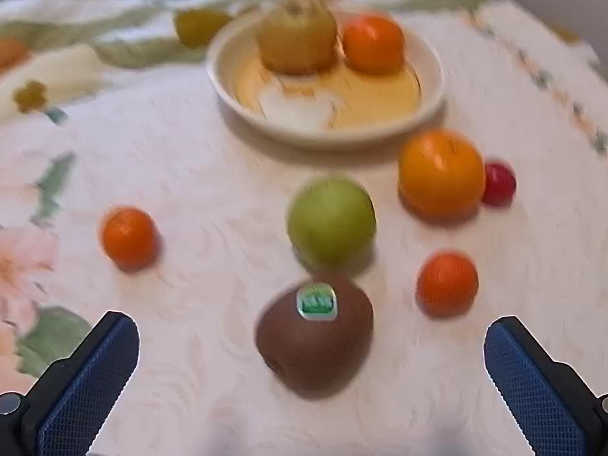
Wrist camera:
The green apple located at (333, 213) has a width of 4.9 cm.
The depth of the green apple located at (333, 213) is 21.7 cm.
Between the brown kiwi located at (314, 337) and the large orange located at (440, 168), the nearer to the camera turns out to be the brown kiwi.
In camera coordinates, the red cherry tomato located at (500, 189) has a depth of 26.8 cm.
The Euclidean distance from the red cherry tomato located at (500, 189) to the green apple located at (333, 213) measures 13.2 cm.
